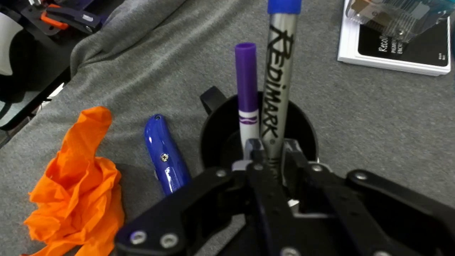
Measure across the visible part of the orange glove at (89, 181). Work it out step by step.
Real size ≈ 7.7 cm
Endpoints: (38, 181), (118, 181)
Size in pixels = 118 - 38 = 80 px
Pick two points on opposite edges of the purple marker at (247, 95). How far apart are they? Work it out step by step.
Real size ≈ 1.3 cm
Endpoints: (237, 96), (257, 95)
Size in pixels = sqrt((257 - 237)^2 + (96 - 95)^2) = 20 px
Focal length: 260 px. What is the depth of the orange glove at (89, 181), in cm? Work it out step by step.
Depth = focal length * real size / size in pixels = 260 * 7.7 / 80 = 25.0 cm
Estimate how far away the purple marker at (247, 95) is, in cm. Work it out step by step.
Depth = focal length * real size / size in pixels = 260 * 1.3 / 20 = 16.9 cm
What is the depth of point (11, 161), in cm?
32.8
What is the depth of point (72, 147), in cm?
24.9
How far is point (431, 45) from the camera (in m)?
0.313
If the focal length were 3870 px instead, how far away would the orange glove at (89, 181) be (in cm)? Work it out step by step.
Depth = focal length * real size / size in pixels = 3870 * 7.7 / 80 = 372.5 cm
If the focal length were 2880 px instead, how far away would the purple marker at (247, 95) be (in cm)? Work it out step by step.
Depth = focal length * real size / size in pixels = 2880 * 1.3 / 20 = 187.2 cm
